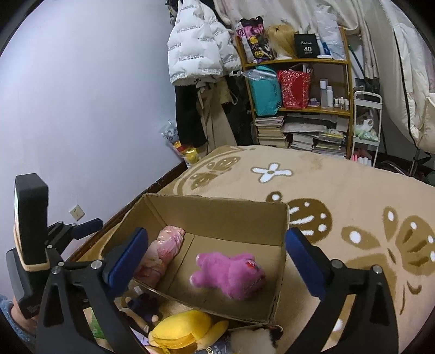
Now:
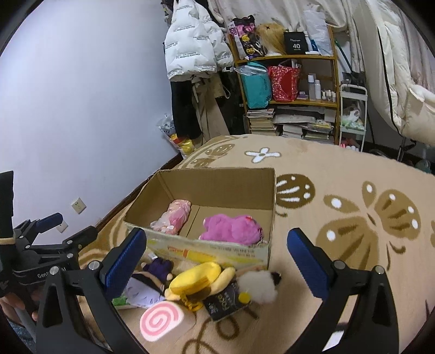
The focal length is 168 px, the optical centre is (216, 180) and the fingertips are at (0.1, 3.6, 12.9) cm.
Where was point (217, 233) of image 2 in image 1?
[212, 277]
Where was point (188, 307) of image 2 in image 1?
out of view
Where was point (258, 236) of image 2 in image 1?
[260, 285]
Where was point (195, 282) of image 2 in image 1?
[178, 338]
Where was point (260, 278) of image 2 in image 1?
[256, 338]
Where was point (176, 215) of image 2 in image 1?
[166, 247]
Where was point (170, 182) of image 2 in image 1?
[159, 206]
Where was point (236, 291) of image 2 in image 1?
[228, 347]
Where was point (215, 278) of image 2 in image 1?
[202, 335]
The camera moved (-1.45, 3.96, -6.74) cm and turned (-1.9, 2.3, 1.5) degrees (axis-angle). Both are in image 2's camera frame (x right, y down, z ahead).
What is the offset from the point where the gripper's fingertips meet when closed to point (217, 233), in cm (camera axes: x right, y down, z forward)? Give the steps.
In image 1: (212, 277)
Lens distortion: too large to triangulate
Depth by eye ≈ 28.2 cm
Right of the camera ≈ 0.2 cm
Down from the camera ≈ 9.1 cm
Offset = (right, down, depth) − fingertips = (0.2, 9.1, 28.2) − (0.1, 3.6, 12.9) = (0.1, 5.5, 15.3) cm
Is that point where the fingertips would close? no
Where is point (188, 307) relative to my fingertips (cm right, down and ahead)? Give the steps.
In image 1: out of view, so can't triangulate
Depth by eye ≈ 19.8 cm
Right of the camera ≈ -4.2 cm
Down from the camera ≈ 19.2 cm
Offset = (right, down, depth) − fingertips = (-4.2, 19.2, 19.8) − (0.1, 3.6, 12.9) = (-4.3, 15.6, 6.9) cm
Is that point where the fingertips would close? no
